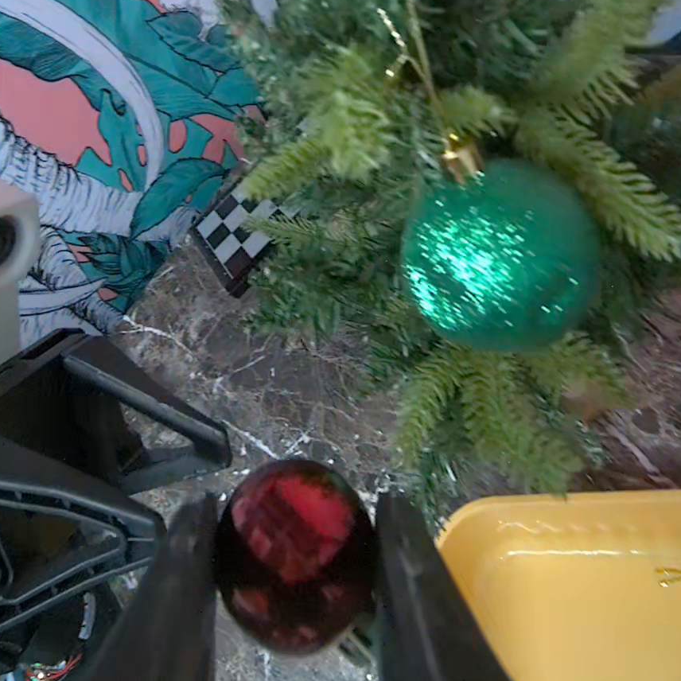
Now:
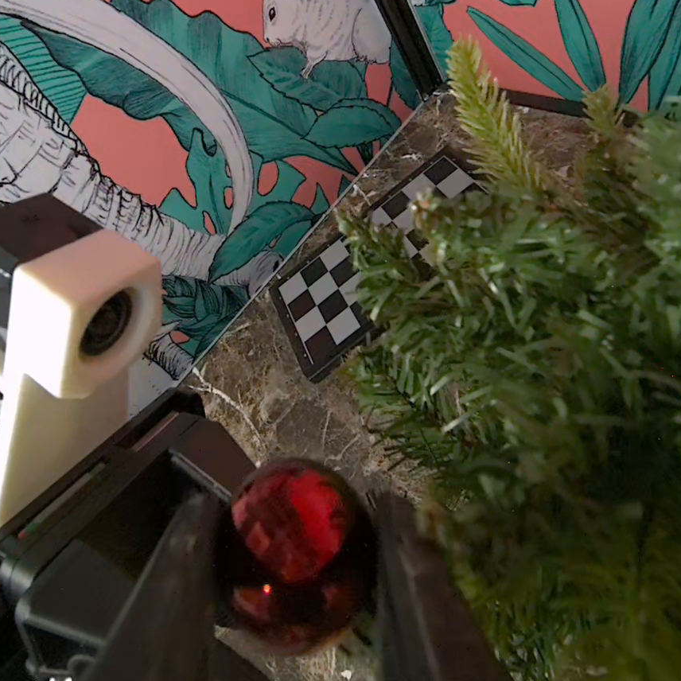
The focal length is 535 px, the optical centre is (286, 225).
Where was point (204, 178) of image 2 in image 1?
[117, 137]
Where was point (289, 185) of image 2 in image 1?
[198, 142]
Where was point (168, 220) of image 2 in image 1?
[85, 179]
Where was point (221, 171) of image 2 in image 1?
[132, 130]
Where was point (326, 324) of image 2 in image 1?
[241, 245]
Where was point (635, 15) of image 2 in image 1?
out of view
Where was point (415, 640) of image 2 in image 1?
on the gripper
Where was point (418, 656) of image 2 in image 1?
on the gripper
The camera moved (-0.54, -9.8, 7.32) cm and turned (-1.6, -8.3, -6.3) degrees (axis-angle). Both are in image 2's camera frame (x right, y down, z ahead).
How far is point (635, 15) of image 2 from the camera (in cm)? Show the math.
In image 1: out of view, so can't triangulate
Depth by eye ~ 49.6 cm
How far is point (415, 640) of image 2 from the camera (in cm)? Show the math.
In image 1: it moves with the camera, so can't triangulate
Depth by eye ~ 6.3 cm
